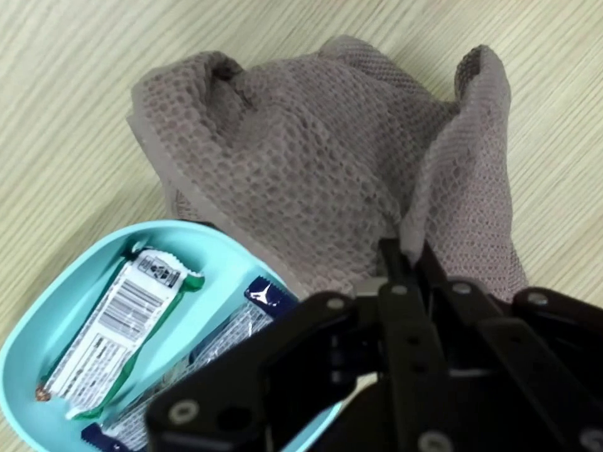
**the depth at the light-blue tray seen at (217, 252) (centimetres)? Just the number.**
28.9

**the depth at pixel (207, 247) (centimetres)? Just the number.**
28.8

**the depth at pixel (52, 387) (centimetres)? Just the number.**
28.3

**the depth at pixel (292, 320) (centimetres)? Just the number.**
11.3

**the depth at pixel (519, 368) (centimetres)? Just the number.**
8.5

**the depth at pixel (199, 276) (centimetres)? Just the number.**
27.2

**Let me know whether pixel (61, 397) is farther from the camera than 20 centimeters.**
Yes.

